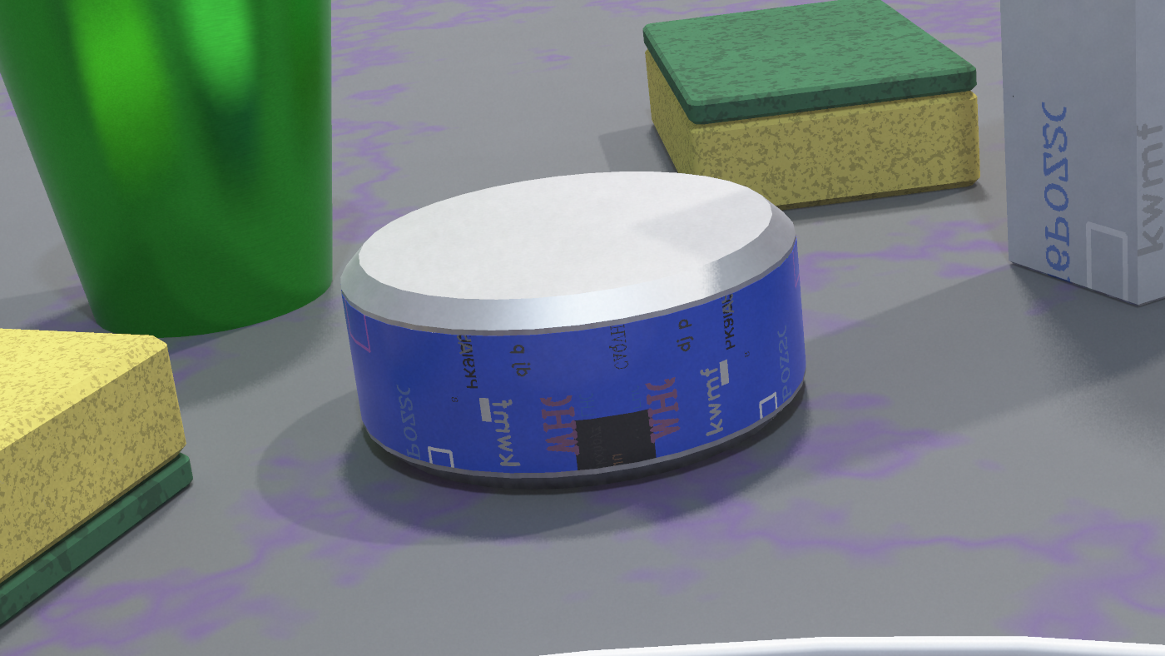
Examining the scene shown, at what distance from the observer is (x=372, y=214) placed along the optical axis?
1.637 feet

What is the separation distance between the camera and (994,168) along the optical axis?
0.475 metres

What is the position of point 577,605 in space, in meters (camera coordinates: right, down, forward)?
(-0.001, 0.042, 0.278)

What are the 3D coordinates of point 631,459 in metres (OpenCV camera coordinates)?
(0.008, 0.022, 0.313)

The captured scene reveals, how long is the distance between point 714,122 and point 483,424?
0.525 ft

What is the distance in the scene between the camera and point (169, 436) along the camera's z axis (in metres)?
0.330

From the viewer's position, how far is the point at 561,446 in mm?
311

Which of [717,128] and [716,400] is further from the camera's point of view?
[717,128]

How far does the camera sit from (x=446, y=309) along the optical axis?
1.022 feet

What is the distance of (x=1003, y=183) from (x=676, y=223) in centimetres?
15.2

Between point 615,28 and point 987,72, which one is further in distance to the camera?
point 615,28

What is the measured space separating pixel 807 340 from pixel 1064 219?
0.061 meters

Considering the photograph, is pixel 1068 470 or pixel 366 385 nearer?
pixel 1068 470

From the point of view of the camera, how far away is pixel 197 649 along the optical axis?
278 millimetres

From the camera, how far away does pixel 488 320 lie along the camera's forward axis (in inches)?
12.10

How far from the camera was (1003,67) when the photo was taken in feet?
1.275

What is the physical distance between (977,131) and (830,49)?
5.1cm
